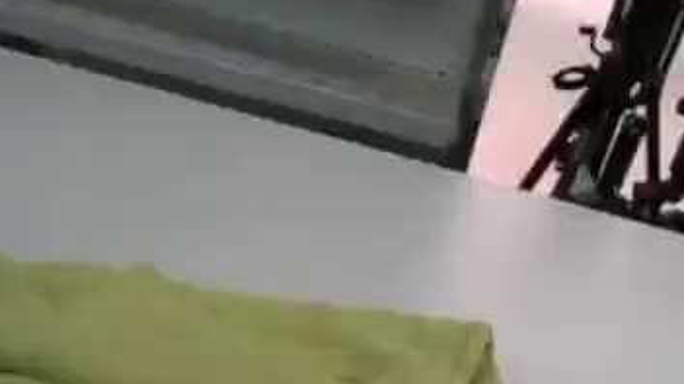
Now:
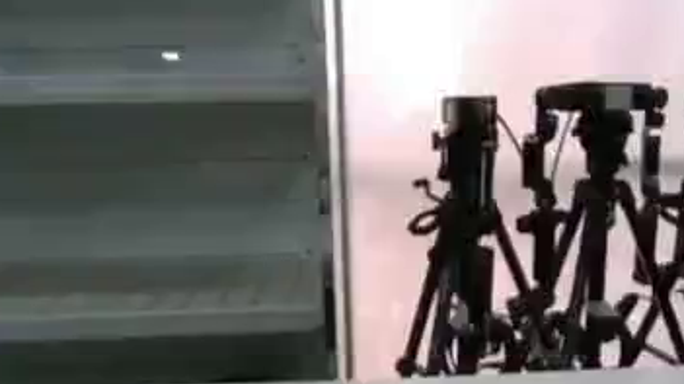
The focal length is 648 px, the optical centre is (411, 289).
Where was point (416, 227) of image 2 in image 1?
[560, 79]
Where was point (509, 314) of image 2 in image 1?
[631, 198]
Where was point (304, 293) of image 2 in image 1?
[437, 109]
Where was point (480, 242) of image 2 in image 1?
[634, 112]
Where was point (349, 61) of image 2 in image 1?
out of view
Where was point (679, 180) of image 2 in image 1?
out of view
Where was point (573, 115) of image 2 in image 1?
out of view
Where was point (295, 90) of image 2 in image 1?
out of view
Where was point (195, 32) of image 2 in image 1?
out of view
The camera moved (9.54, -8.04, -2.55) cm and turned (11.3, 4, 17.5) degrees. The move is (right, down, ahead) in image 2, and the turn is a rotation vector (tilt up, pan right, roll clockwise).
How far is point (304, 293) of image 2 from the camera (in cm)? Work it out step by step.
In image 1: (437, 109)
Lens distortion: small
With the camera's turn undone = (437, 109) rotated by (-11.3, -4, -17.5) degrees = (358, 246)
Disparity in x = 358 - 304 = 54 px
Pixels from centre = 358 - 411 = -53 px
Depth = (focal length × move right - pixels from centre × move ahead) / disparity = (648 × 9.54 - (-53) × (-2.55)) / 54 = (6181.92 - 135.15) / 54 = 6046.77 / 54 = 112.0 cm
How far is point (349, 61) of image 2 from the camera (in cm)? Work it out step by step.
In image 1: out of view, so can't triangulate
Depth ≈ 143.1 cm
